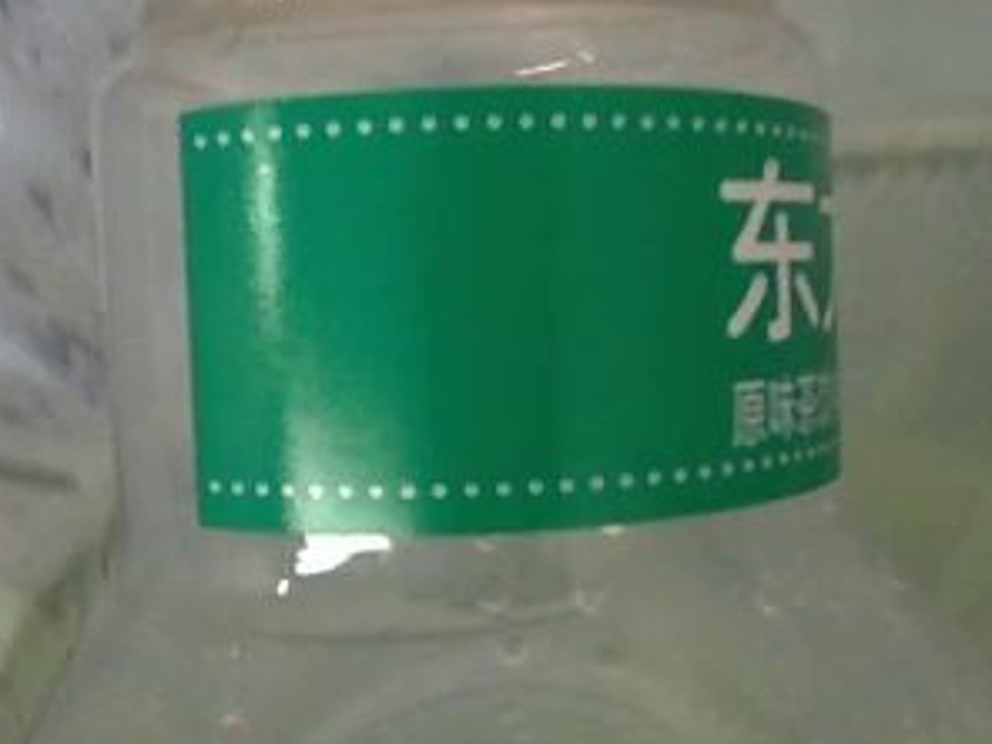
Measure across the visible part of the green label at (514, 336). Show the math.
Actual span ≈ 2.3 cm
Opposite edges: (503, 87), (523, 529)
Span in pixels = √((523 - 503)² + (529 - 87)²) = 442 px
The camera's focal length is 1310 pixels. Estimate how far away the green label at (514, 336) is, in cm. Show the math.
Distance = focal length × actual span / span in pixels = 1310 × 2.3 / 442 = 6.8 cm
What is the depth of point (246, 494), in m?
0.071
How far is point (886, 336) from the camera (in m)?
0.190
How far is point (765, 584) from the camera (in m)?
0.072
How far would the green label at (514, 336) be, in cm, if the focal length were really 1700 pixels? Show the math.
Distance = focal length × actual span / span in pixels = 1700 × 2.3 / 442 = 8.8 cm
